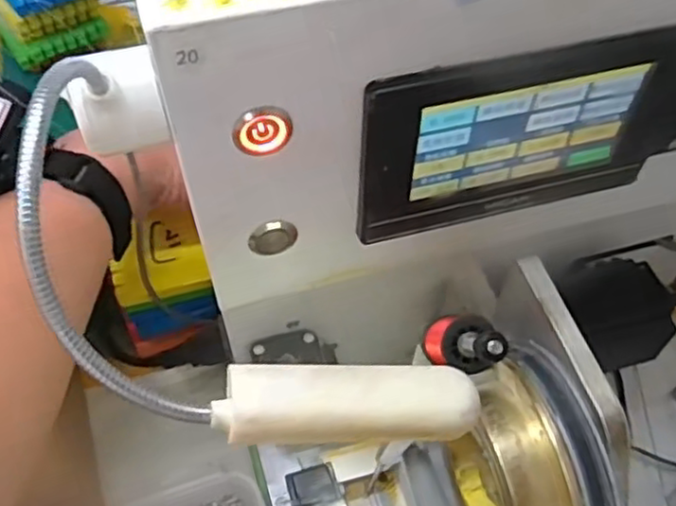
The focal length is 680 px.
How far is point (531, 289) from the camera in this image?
1.012ft

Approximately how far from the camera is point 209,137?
0.771 ft

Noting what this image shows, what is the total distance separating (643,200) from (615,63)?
0.201 m

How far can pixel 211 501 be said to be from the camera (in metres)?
0.439

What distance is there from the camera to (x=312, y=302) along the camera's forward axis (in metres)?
0.429

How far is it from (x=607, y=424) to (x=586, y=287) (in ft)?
0.602

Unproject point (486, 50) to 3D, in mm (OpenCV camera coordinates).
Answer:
(51, -68, 240)

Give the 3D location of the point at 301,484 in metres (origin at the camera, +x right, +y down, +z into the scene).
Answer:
(-0.019, 0.119, 0.337)

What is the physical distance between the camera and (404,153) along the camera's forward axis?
265 millimetres

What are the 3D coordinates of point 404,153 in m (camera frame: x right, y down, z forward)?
(0.026, -0.037, 0.265)

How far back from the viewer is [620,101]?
28.0 centimetres

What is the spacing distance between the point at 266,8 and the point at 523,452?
0.196m

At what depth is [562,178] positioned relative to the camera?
30.8 cm

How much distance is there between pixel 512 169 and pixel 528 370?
0.285ft

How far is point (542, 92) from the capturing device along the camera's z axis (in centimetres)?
26.3

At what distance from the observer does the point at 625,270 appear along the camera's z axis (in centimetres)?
42.4

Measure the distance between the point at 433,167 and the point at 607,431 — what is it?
0.423 feet
